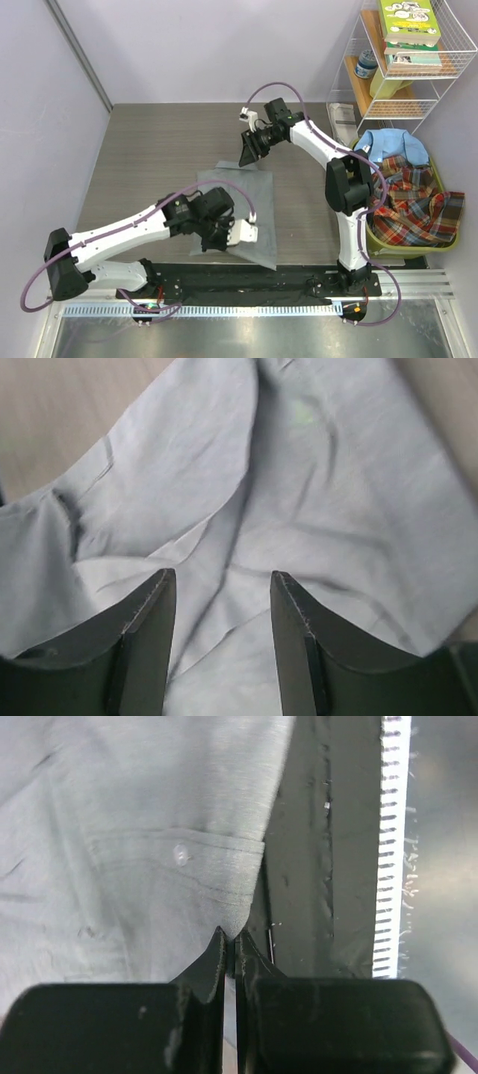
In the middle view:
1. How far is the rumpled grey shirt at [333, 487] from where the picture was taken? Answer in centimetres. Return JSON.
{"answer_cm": 23.3}
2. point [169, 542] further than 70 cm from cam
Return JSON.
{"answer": false}
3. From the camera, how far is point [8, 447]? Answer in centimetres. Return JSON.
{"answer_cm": 42.4}
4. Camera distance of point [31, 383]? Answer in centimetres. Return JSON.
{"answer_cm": 39.0}
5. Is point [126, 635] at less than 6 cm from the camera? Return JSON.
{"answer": false}
